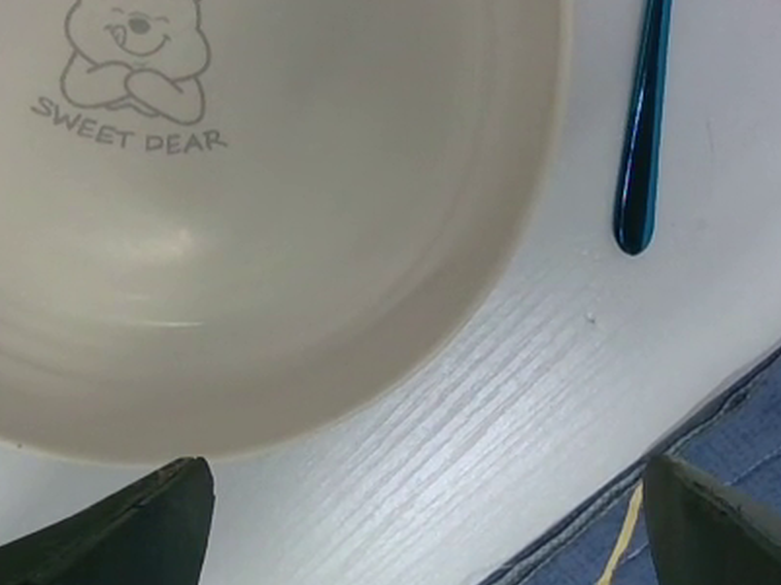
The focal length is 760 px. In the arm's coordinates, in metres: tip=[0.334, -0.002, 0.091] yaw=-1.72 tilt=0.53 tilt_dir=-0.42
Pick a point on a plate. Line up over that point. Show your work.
Plate: pixel (152, 183)
Spot straight below the gripper: (398, 389)
Error right in the picture ≈ -0.060 m
Error up in the picture ≈ 0.050 m
Picture right, in the arm's axes = (cos(yaw), sin(yaw)) = (cos(-1.72), sin(-1.72)) = (-0.149, -0.989)
Picture up, in the arm's axes = (-sin(yaw), cos(yaw)) = (0.989, -0.149)
Move = error right * picture right + error up * picture up = -0.060 * (-0.149, -0.989) + 0.050 * (0.989, -0.149) = (0.058, 0.052) m
Target = tip + move = (0.334, -0.002) + (0.058, 0.052) = (0.392, 0.050) m
Length of the move = sqrt(0.058^2 + 0.052^2) = 0.078 m
Already lined up (within 0.02 m)? 0.078 >= 0.02, so no
